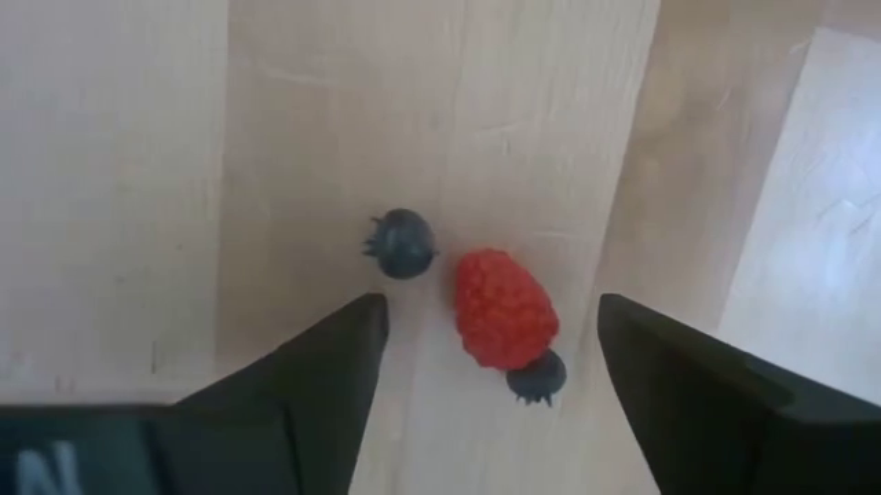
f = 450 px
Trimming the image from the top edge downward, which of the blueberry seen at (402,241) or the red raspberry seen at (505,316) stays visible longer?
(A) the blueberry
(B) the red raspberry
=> B
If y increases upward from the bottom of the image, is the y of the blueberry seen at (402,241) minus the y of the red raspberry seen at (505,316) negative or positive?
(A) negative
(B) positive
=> B
